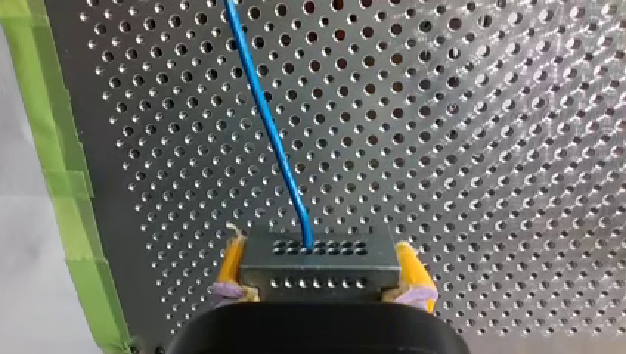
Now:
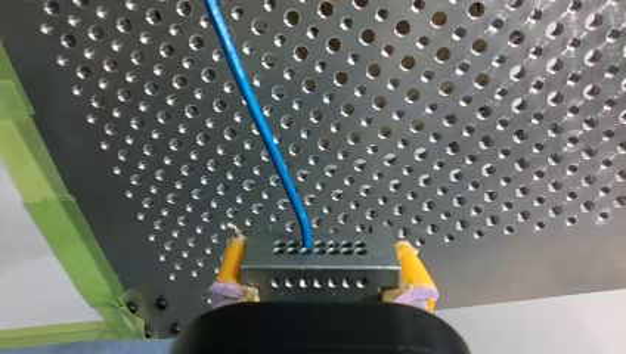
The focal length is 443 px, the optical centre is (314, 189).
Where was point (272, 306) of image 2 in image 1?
on the gripper
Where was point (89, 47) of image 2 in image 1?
[151, 160]
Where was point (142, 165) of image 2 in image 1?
[170, 245]
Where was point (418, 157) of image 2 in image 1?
hidden
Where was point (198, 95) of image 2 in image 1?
[224, 203]
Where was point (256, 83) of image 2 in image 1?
[268, 203]
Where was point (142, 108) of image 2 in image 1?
[180, 206]
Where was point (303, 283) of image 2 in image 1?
moved
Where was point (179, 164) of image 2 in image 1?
[199, 248]
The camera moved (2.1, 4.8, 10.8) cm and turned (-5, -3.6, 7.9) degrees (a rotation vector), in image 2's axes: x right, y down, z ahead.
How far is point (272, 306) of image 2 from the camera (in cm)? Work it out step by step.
Same point in image 1: it moves with the camera, so can't triangulate
Depth by eye ~ 8.5 cm
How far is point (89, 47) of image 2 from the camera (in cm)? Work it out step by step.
Same point in image 1: (151, 160)
Lens distortion: small
Corrected for the turn = (151, 160) rotated by (5, 3.6, -7.9) degrees = (176, 143)
Parallax in y = 143 - 47 = 96 px
Pixels from centre = 143 - 189 = -46 px
Depth = (focal length * move down - pixels from centre * move ahead) / parallax = (443 * 4.8 - (-46) * 10.8) / 96 = (2126.4 - (-496.8)) / 96 = 2623.2 / 96 = 27.3 cm
